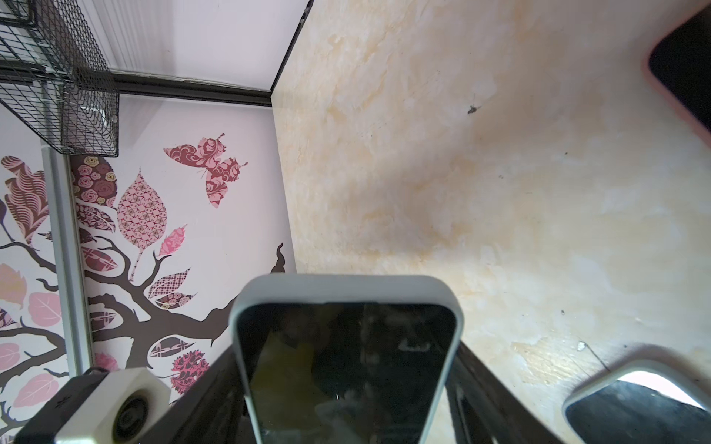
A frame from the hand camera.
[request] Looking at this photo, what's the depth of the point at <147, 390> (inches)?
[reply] approx. 5.3 in
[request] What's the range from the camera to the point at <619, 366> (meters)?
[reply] approx. 0.154 m
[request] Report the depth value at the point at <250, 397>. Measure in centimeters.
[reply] approx. 8.6 cm
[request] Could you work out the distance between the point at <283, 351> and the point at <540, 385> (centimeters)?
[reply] approx. 22.3 cm
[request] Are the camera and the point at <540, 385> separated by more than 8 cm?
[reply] yes
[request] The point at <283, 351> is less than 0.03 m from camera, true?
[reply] no
